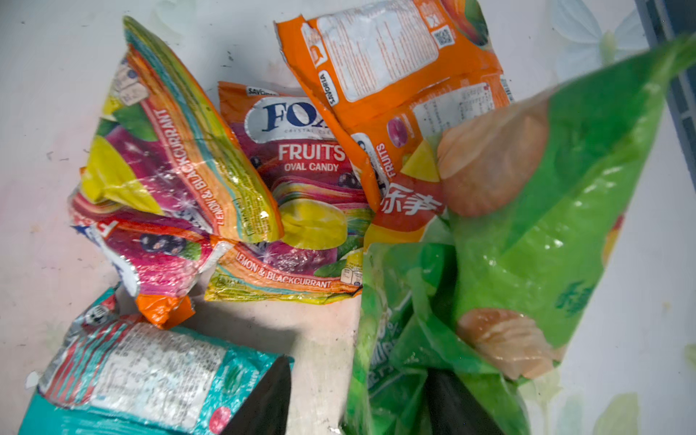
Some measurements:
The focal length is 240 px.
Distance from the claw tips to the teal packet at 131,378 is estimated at 14 centimetres.
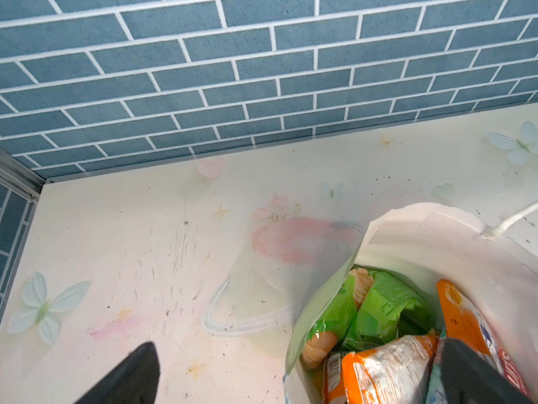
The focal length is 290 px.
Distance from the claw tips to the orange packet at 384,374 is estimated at 16 centimetres.
